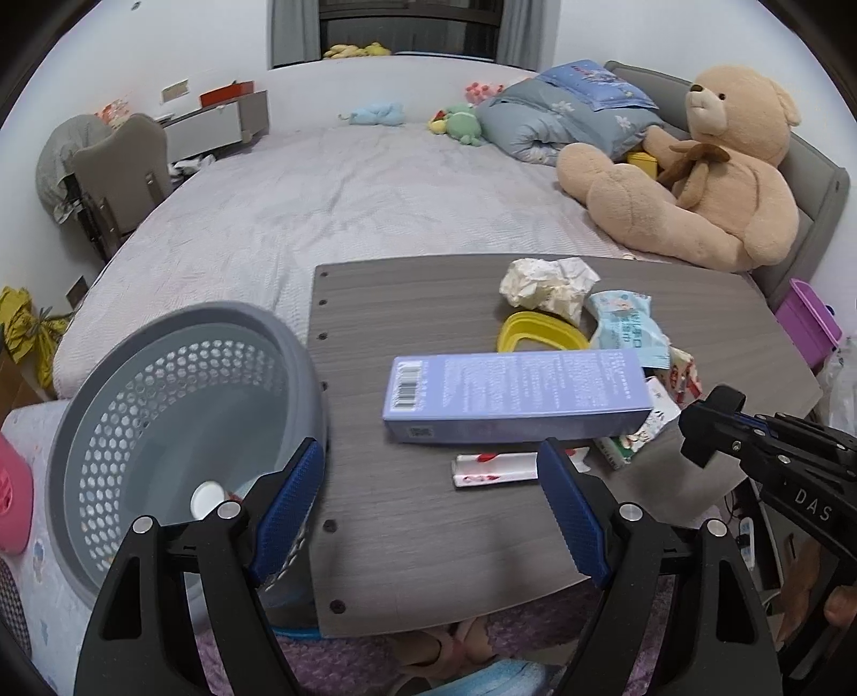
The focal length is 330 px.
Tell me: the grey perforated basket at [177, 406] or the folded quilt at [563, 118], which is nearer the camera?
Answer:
the grey perforated basket
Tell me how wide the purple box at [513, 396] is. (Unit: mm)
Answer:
approx. 53 mm
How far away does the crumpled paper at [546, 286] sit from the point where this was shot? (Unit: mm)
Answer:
approx. 261 mm
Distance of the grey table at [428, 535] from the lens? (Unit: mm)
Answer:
approx. 164 mm
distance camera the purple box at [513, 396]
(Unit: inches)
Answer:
approx. 6.7 in
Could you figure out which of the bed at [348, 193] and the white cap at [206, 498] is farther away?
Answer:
the bed
